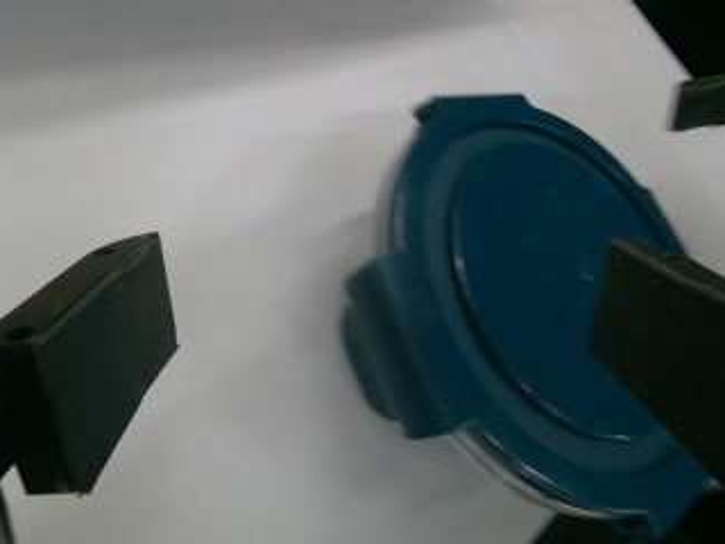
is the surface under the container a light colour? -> yes, it's whitish
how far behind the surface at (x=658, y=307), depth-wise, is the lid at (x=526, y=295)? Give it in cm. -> 7cm
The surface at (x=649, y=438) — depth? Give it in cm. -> 15cm
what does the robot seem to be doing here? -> reaching to grasp a container
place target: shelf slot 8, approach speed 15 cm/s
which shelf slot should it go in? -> shelf slot 8
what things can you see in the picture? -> a round container with a blue clip-on lid, dark gripper fingers and a pale tabletop.
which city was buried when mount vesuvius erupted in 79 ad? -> pompeii was buried, along with nearby towns like herculaneum.
